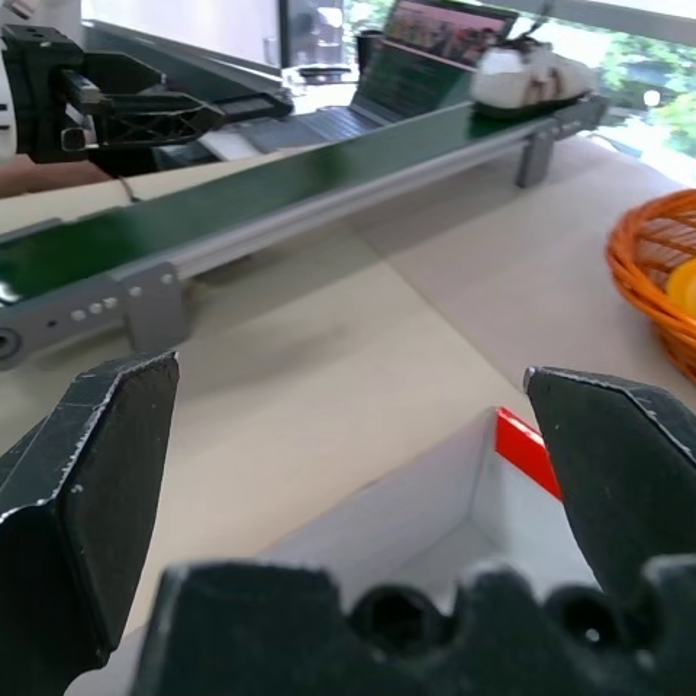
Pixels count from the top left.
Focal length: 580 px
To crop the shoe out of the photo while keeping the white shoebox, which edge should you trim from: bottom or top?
Top.
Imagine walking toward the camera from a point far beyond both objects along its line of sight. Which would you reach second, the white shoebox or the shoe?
The white shoebox.
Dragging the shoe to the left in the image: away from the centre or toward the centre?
Toward the centre.
